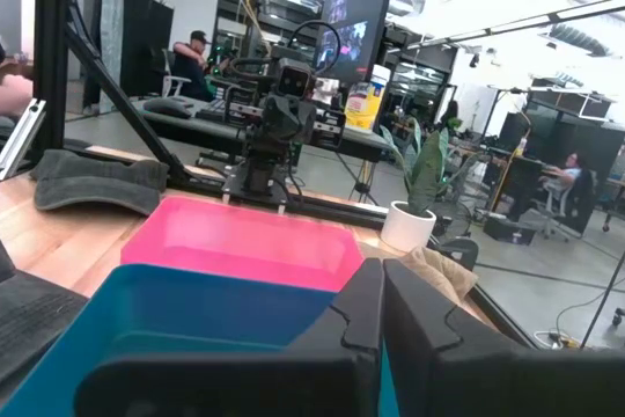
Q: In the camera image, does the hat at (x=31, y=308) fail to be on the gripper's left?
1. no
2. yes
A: 1
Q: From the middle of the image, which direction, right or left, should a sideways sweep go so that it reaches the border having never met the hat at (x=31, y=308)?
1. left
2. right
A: 2
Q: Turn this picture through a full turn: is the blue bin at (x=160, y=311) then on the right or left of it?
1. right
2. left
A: 2
